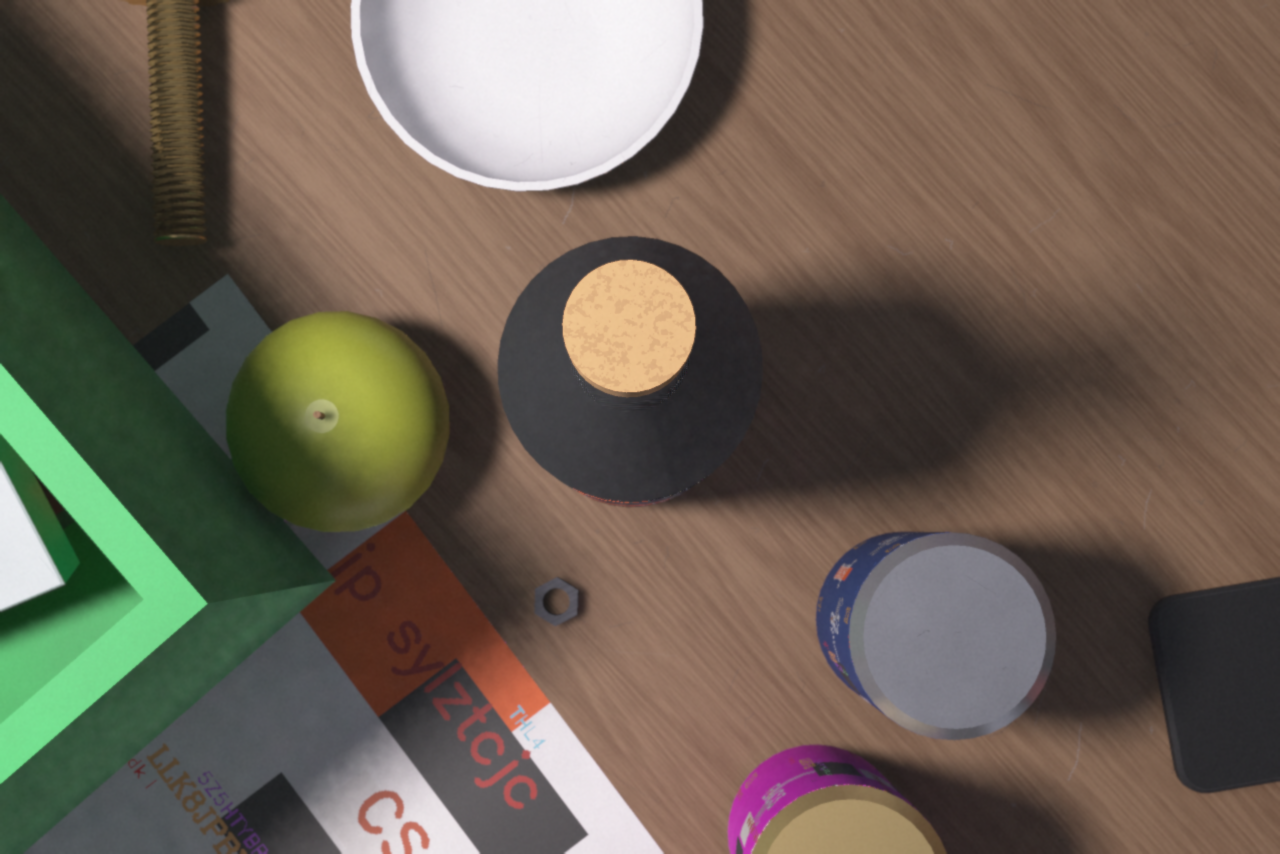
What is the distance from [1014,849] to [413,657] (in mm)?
239

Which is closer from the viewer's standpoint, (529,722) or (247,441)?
(247,441)

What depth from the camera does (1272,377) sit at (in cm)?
73.6

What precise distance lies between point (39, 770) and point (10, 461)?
0.516ft

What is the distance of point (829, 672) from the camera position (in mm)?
730

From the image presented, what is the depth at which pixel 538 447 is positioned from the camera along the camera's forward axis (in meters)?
0.54

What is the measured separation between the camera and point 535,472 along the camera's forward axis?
0.73m

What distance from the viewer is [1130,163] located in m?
0.74

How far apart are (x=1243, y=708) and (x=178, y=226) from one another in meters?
0.43

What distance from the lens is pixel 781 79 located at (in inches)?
29.19

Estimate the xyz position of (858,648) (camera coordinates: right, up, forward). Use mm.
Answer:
(69, -70, 610)

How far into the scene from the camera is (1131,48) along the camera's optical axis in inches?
29.23

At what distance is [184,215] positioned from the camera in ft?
2.32

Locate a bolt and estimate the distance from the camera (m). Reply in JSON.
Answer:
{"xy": [176, 119], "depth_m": 0.709}

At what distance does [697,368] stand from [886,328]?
24.8 cm

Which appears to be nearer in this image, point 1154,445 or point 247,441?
point 247,441

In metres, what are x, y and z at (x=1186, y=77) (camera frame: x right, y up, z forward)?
(0.211, 0.135, 0.742)

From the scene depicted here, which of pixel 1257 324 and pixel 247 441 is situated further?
pixel 1257 324

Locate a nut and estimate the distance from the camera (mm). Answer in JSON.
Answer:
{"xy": [545, 612], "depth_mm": 722}
